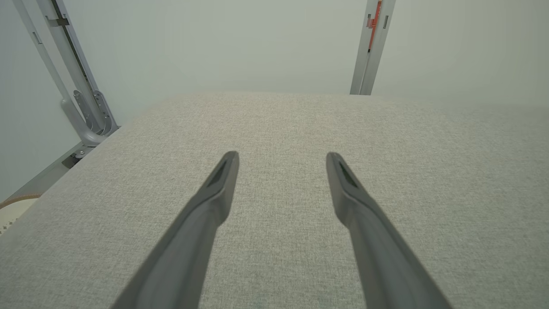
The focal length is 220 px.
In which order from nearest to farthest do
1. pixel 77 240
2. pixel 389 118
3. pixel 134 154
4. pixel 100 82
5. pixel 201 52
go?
pixel 77 240 → pixel 134 154 → pixel 389 118 → pixel 201 52 → pixel 100 82

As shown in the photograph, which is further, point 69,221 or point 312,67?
point 312,67

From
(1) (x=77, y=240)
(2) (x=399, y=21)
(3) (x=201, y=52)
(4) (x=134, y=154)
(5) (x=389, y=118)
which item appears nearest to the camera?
(1) (x=77, y=240)

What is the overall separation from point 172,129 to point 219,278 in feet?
0.827

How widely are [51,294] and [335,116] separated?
1.292 feet

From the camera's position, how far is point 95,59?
2.523ft

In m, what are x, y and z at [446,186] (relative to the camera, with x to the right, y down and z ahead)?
(0.193, 0.036, 0.238)

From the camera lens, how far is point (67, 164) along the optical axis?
2.685 feet

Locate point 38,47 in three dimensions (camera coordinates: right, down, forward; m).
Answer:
(-0.771, -0.347, 0.650)

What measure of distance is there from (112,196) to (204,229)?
0.768ft

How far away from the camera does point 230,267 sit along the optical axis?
0.184m

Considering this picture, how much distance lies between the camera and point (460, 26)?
0.609 meters

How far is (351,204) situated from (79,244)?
0.252m

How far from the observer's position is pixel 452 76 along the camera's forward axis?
69.5 cm

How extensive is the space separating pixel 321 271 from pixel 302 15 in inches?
27.29

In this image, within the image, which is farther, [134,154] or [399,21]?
[399,21]

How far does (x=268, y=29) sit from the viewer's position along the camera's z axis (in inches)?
26.33

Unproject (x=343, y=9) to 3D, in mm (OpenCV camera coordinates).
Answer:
(204, -430, 617)

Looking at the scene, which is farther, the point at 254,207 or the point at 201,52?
the point at 201,52

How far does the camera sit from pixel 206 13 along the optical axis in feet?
2.152

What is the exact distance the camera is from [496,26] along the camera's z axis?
0.595 meters

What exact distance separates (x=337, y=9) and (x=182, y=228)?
29.35 inches

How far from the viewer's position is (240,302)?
0.547ft
